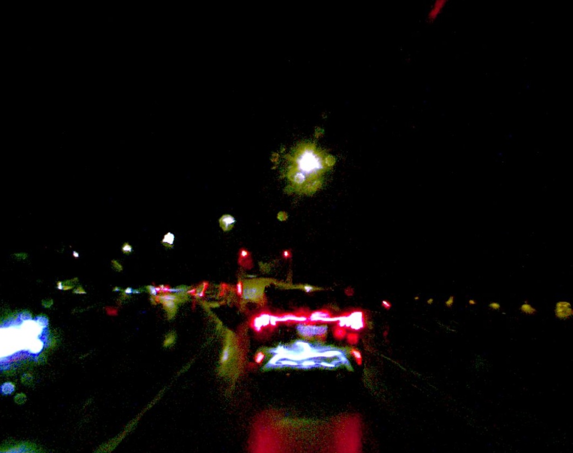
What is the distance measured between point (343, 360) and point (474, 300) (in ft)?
30.4

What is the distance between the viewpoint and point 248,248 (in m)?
23.2

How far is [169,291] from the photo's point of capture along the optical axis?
244 feet

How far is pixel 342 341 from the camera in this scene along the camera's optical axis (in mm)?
7081

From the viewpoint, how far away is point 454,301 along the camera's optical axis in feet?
53.5

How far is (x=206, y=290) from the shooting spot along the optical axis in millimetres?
56899

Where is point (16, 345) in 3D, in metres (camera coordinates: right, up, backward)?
(-3.49, -1.50, -6.73)

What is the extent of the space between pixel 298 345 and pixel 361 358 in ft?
2.91

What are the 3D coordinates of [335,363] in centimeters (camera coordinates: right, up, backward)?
(64, -180, -694)

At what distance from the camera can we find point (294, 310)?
23.3 ft

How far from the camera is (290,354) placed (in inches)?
273

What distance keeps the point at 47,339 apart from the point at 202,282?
5047 cm

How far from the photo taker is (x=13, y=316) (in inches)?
289

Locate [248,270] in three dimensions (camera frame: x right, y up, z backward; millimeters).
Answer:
(-1680, -1879, -23033)

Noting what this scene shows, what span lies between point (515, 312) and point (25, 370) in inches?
427

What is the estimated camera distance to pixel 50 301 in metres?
8.86

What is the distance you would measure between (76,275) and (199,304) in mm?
48122

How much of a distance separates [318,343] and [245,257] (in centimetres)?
1625
